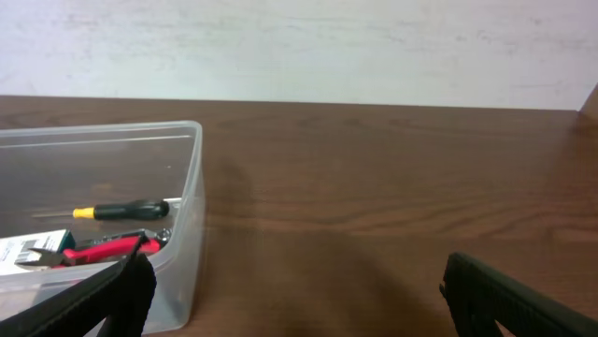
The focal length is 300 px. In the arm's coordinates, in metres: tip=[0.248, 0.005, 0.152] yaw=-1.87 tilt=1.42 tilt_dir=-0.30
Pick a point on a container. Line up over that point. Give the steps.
Container: at (78, 167)
Going straight down, the gripper lands: below the image
Offset right in the image ≈ -0.235 m
Offset up in the image ≈ 0.207 m
Image right, in the arm's axes = (cos(yaw), sin(yaw)) = (cos(-1.87), sin(-1.87)) = (-0.295, -0.956)
Image up, in the arm's axes = (-sin(yaw), cos(yaw)) = (0.956, -0.295)
Move = offset right × image right + offset up × image up = -0.235 × (-0.295, -0.956) + 0.207 × (0.956, -0.295) = (0.267, 0.164) m
Target = tip + move = (0.248, 0.005) + (0.267, 0.164) = (0.515, 0.169) m
Distance to move = √(0.267² + 0.164²) = 0.313 m
Lined up before moving (within 0.02 m)? 0.313 ≥ 0.02, so no
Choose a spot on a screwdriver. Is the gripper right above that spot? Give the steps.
Screwdriver: at (142, 210)
Going straight down, the gripper lands: below the image
Offset right in the image ≈ -0.169 m
Offset up in the image ≈ 0.186 m
Image right, in the arm's axes = (cos(yaw), sin(yaw)) = (cos(-1.87), sin(-1.87)) = (-0.295, -0.956)
Image up, in the arm's axes = (-sin(yaw), cos(yaw)) = (0.956, -0.295)
Move = offset right × image right + offset up × image up = -0.169 × (-0.295, -0.956) + 0.186 × (0.956, -0.295) = (0.228, 0.107) m
Target = tip + move = (0.248, 0.005) + (0.228, 0.107) = (0.476, 0.112) m
Distance to move = √(0.228² + 0.107²) = 0.252 m
Lined up (within 0.02 m)? 0.252 ≥ 0.02, so no
